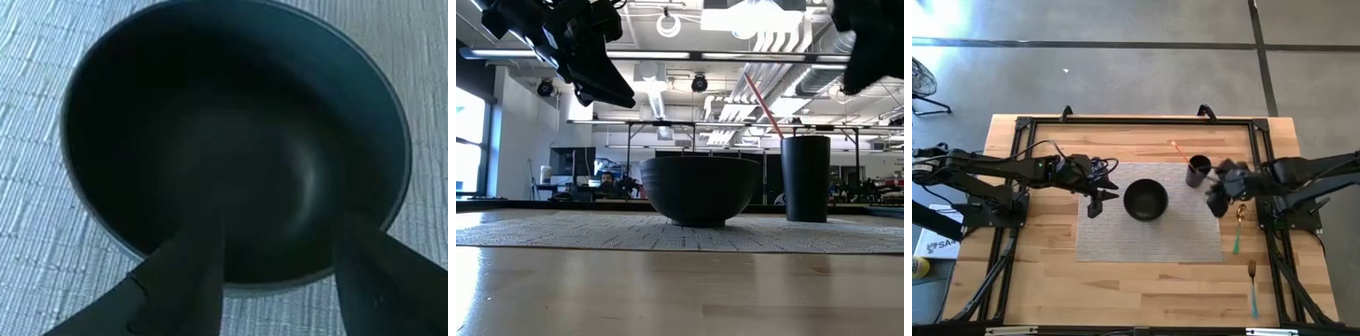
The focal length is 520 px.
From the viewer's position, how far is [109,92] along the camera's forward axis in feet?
0.823

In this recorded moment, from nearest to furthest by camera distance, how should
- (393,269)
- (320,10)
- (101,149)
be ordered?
1. (393,269)
2. (101,149)
3. (320,10)

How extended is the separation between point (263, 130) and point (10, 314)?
6.25 inches

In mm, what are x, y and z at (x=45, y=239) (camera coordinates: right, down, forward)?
(-91, 36, 270)

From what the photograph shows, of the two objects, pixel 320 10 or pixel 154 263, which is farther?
pixel 320 10

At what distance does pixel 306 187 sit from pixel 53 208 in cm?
13.5

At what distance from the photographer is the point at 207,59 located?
28.1 cm

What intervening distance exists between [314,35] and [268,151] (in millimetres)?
68

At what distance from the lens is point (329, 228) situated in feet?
0.846

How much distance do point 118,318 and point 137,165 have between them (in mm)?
213

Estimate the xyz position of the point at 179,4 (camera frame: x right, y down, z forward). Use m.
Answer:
(-0.022, -0.082, 0.257)

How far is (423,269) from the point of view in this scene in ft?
0.256

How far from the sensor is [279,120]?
292 mm

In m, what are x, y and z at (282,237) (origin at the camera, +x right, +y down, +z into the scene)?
(0.030, 0.036, 0.269)

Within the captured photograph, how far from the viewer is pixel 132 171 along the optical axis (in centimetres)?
26.9

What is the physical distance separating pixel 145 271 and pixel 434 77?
331 mm

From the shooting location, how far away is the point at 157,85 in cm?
27.6

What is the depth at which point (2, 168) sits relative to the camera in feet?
0.940

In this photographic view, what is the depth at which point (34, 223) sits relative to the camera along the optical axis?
10.76 inches

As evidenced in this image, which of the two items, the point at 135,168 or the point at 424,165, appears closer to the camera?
the point at 135,168

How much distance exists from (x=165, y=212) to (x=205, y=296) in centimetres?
19.7

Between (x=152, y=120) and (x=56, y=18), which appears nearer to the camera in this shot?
(x=152, y=120)

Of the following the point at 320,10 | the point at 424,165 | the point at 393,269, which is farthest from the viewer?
the point at 320,10
